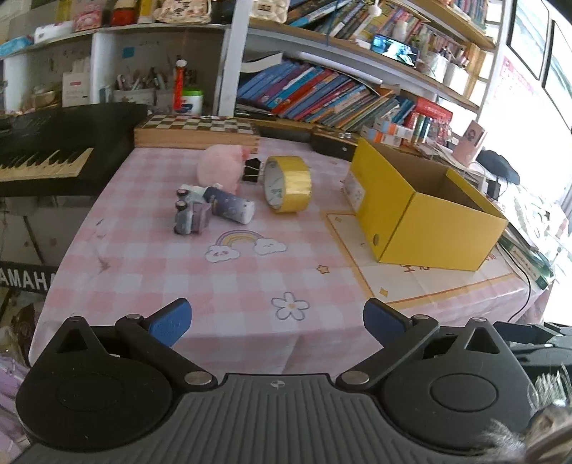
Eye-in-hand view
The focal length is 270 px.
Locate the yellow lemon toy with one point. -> not in the image
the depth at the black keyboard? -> about 41.0 cm
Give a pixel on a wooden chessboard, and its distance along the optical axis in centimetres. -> (197, 130), 52.8 cm
